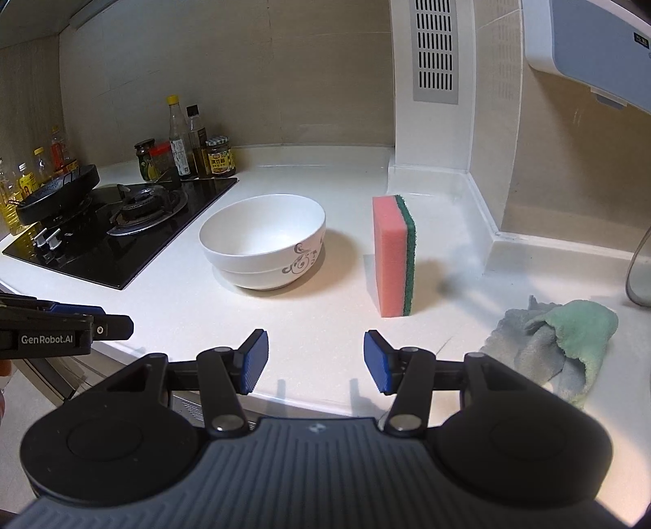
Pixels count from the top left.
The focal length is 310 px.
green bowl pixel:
no green bowl in view
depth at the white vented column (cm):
48
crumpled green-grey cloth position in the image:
x=558, y=346
